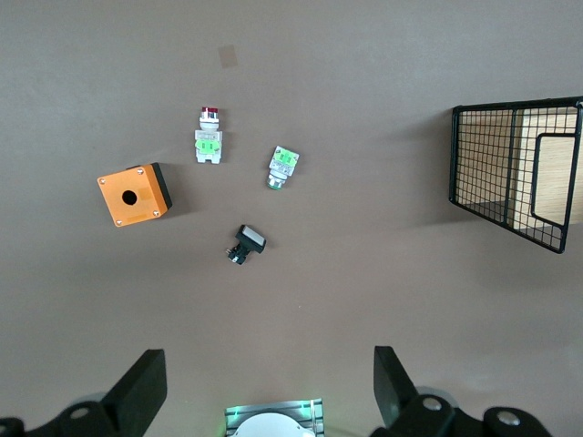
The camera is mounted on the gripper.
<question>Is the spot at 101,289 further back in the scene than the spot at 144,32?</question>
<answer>Yep.</answer>
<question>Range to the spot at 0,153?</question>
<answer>About 0.549 meters.</answer>
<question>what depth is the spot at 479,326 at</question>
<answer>About 0.676 meters.</answer>
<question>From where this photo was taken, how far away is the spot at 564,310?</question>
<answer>About 0.675 meters.</answer>
